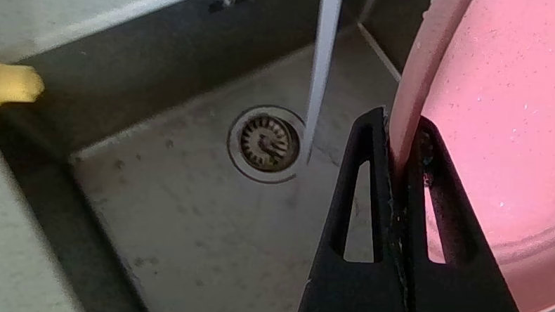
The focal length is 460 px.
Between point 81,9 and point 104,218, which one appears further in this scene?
point 104,218

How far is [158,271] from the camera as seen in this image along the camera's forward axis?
0.57m

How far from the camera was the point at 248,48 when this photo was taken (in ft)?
1.87

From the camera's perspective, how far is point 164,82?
0.54 metres

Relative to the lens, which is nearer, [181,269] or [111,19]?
[111,19]

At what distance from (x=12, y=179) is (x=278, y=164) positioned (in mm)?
321

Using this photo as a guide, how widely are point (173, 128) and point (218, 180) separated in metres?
0.09

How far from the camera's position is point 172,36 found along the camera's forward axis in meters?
0.47

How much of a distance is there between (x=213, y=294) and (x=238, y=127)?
21.3 centimetres

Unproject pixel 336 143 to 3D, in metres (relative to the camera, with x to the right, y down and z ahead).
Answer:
(0.083, -0.019, 0.640)

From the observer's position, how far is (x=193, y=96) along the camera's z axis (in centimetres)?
60.6

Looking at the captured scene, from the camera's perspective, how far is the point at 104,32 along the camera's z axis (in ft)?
1.35

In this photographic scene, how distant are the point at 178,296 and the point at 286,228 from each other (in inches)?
5.97

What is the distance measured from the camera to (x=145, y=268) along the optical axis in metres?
0.57

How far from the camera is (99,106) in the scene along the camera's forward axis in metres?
0.51

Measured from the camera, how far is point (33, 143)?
17.93 inches

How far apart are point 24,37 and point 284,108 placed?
32.7 cm

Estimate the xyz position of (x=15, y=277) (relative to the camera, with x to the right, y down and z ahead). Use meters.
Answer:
(-0.181, 0.084, 0.350)

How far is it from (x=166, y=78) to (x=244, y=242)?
219mm

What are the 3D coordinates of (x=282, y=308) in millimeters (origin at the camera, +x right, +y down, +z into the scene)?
(7, 185, 572)
